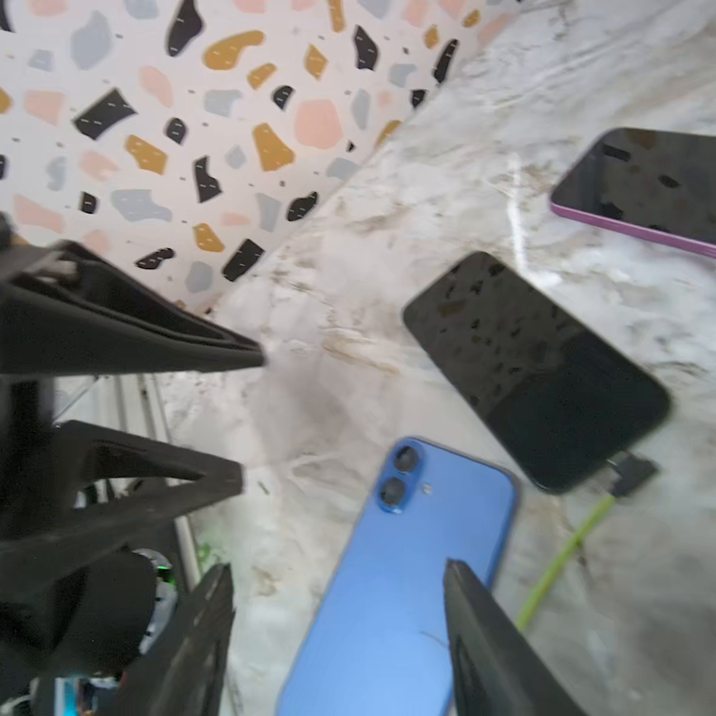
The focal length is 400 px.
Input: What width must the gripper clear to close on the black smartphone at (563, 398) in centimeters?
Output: From the image, the width of the black smartphone at (563, 398) is estimated at 7.0 cm.
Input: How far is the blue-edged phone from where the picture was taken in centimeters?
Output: The blue-edged phone sits 18.5 cm from the camera.
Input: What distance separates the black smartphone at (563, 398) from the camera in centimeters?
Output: The black smartphone at (563, 398) appears at a camera distance of 20.0 cm.
